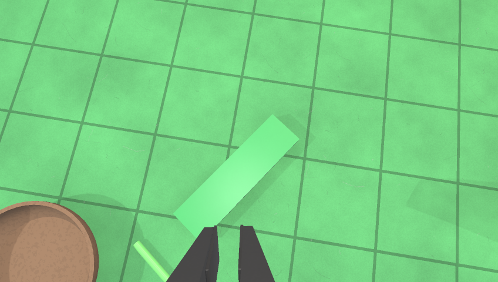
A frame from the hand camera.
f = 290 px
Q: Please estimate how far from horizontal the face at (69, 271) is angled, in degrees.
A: 0°
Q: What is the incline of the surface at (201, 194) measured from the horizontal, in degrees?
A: 0°
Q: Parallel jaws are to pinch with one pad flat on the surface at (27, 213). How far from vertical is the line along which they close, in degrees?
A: 51°
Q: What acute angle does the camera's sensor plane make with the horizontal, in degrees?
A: 12°
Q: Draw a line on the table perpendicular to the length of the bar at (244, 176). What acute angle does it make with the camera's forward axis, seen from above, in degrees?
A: 46°
